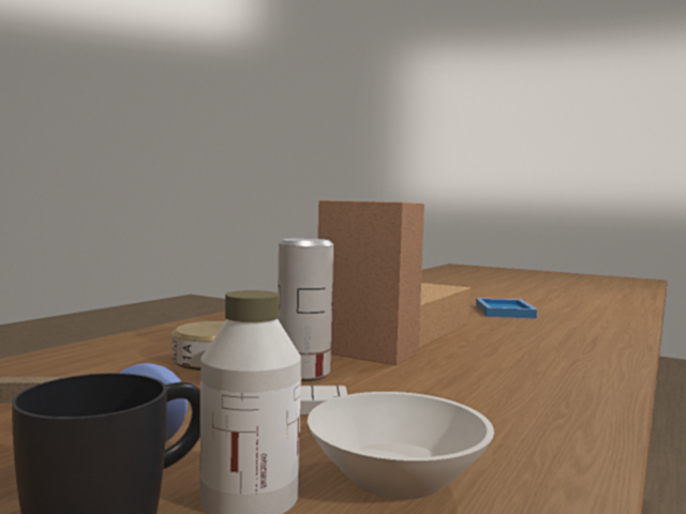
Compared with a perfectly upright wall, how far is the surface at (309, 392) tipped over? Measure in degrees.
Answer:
90
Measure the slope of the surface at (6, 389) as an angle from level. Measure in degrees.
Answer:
90
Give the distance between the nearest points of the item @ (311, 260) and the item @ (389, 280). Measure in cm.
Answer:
5.9
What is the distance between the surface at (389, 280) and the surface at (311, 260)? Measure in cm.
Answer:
11.2
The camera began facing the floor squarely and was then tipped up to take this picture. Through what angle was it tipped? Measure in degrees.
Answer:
85
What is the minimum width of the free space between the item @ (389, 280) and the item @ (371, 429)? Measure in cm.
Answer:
20.2
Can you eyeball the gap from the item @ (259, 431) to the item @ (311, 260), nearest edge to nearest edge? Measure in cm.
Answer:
18.9
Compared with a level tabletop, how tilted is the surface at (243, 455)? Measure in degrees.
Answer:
90
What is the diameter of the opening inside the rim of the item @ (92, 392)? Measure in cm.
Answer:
7.0
